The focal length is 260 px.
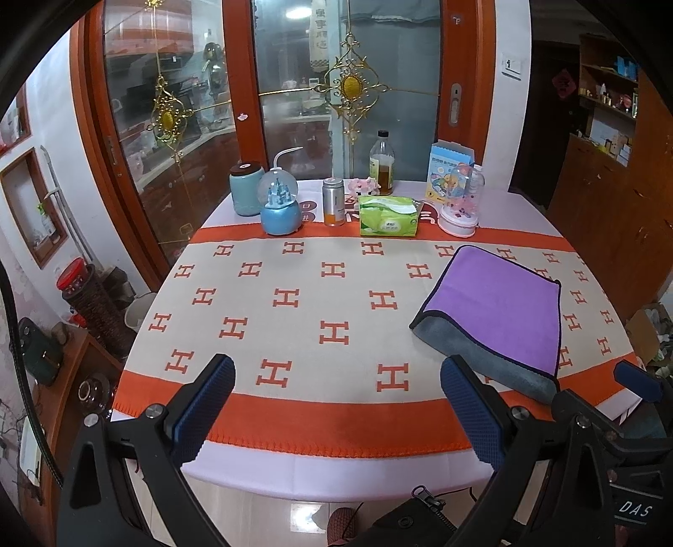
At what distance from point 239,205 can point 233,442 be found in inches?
23.20

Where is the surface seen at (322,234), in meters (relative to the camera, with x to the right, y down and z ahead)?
(-0.028, -0.120, 0.606)

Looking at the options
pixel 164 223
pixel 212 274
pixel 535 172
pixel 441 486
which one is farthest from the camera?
pixel 535 172

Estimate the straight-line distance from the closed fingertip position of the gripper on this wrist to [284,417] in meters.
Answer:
0.242

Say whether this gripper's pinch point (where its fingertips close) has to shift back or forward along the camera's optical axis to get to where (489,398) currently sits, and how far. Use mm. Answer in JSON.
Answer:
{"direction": "back", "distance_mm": 54}

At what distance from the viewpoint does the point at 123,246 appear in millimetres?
1030

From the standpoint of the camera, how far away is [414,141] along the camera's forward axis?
0.789 m

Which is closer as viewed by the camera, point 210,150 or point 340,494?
point 340,494

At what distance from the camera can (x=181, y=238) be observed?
112.7 centimetres

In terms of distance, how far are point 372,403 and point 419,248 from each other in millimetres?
368

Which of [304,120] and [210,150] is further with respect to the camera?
[210,150]

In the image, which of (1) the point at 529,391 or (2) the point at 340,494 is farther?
(1) the point at 529,391

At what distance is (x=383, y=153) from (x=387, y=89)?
254mm

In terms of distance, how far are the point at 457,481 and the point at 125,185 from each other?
1481mm

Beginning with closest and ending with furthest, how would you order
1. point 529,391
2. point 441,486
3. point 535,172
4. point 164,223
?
1. point 441,486
2. point 529,391
3. point 164,223
4. point 535,172

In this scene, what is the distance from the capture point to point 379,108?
0.709 metres

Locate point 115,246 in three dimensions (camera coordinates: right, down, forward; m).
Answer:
(-1.198, -0.211, 1.027)

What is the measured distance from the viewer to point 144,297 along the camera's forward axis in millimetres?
1277

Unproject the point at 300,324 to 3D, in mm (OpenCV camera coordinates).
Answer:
(-57, 66, 425)

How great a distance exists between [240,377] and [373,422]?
0.667 ft

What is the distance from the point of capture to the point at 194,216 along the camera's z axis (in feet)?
3.411

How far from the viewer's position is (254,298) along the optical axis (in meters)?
0.469

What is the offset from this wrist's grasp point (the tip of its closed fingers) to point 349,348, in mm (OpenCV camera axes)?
(23, 62, 260)

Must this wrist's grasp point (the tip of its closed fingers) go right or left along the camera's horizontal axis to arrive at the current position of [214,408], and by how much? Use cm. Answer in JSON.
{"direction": "left", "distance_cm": 4.8}

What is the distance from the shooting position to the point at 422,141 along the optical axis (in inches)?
30.97

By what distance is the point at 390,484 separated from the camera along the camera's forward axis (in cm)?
24.5

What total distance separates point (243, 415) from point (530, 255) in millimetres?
732
